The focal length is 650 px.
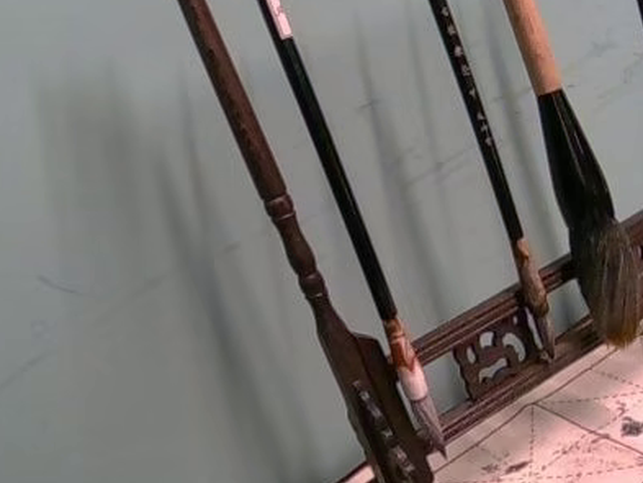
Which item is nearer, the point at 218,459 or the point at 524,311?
the point at 524,311

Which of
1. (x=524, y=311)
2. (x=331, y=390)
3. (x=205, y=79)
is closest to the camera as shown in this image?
(x=524, y=311)

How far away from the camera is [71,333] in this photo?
1.192ft

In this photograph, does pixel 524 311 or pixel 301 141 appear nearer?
pixel 524 311

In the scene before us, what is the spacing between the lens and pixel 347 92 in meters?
0.409

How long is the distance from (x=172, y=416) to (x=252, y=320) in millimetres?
76

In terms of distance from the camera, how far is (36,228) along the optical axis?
1.148 ft

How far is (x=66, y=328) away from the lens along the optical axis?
1.187ft

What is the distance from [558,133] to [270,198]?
149 millimetres

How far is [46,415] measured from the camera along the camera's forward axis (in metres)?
0.363

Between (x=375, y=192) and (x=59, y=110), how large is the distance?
199 millimetres

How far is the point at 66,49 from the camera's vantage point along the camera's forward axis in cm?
34.4

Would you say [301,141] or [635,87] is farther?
[635,87]

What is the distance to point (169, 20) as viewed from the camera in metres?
0.361

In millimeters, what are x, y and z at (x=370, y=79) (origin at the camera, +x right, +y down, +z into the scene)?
(31, -104, 414)

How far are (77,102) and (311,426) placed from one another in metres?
0.248

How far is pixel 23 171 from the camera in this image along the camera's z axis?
344 millimetres

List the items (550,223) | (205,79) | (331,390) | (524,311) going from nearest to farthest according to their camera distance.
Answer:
(524,311) → (205,79) → (331,390) → (550,223)

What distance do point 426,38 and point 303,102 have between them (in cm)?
17.5

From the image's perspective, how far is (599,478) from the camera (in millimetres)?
319

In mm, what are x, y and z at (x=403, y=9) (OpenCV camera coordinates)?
(53, -151, 417)

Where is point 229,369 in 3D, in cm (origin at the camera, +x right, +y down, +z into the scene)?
(-5.7, 7.9, 40.2)

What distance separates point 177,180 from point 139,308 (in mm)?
78
